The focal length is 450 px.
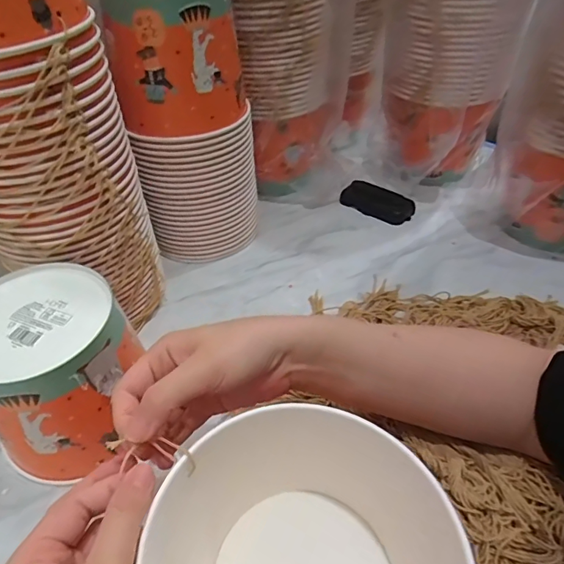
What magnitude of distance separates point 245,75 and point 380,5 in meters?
0.248

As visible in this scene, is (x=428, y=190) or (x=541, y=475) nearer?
(x=541, y=475)

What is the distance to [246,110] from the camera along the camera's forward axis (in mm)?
545

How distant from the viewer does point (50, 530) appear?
0.221m

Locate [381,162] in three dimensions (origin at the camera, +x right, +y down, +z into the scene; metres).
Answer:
(0.154, -0.185, 0.718)

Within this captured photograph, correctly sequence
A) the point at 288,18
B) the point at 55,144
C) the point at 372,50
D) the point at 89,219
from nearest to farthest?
the point at 55,144 < the point at 89,219 < the point at 288,18 < the point at 372,50

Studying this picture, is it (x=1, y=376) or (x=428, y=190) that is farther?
(x=428, y=190)

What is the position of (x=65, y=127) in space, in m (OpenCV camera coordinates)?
(-0.176, -0.124, 0.357)

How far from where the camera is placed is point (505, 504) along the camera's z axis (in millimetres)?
350

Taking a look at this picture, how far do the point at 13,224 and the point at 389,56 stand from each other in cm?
52.7

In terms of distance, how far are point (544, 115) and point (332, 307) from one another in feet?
0.988

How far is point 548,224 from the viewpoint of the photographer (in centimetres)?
57.5

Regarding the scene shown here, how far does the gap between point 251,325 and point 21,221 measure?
249 mm

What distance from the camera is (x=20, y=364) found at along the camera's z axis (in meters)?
0.319

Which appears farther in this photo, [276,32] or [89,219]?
[276,32]

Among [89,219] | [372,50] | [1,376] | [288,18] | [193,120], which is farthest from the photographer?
[372,50]

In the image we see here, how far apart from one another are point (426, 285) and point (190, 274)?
0.297 m

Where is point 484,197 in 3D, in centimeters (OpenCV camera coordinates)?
(26.3, -10.9, 60.8)

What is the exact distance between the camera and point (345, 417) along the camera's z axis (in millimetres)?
263

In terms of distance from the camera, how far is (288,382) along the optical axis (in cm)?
30.9

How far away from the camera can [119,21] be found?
17.03 inches

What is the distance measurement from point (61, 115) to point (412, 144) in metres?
0.494

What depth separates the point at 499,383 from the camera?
33.5 centimetres
